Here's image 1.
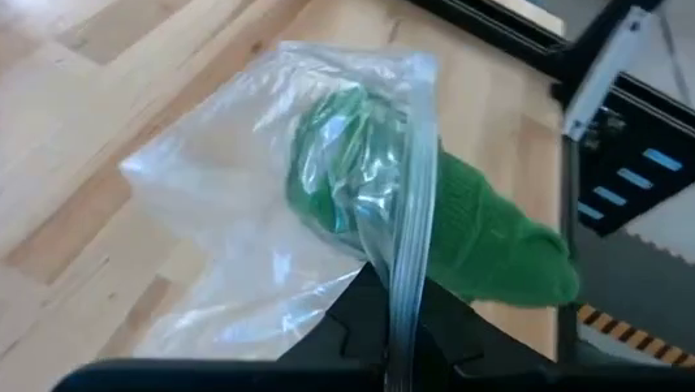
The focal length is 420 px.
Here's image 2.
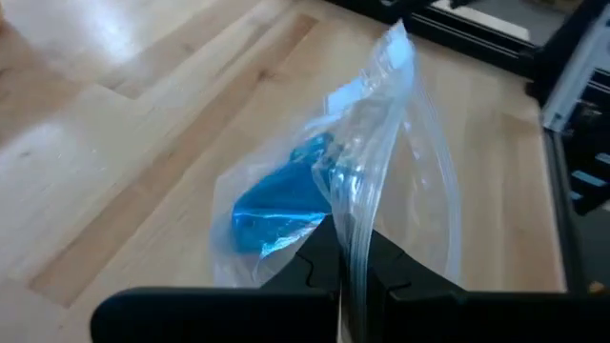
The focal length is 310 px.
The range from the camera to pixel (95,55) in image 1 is 13.1 inches.
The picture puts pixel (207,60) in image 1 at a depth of 14.6 inches.
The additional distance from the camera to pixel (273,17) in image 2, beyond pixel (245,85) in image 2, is 3.6 inches.
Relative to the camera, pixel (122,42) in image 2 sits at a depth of 13.1 inches.
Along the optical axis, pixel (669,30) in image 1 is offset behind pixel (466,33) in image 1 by 89.5 inches.
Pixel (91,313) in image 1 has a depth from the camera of 9.1 inches.
